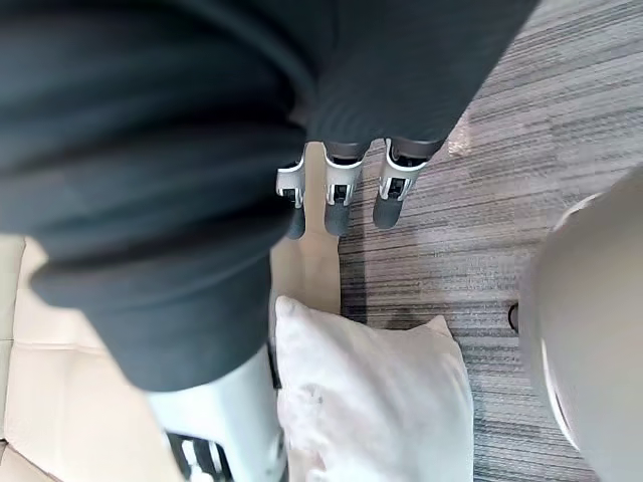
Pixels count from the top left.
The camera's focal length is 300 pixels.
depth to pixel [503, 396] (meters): 0.53
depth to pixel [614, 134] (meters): 0.49
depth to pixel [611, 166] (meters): 0.49
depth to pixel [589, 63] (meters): 0.52
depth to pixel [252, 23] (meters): 0.04
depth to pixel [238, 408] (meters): 0.06
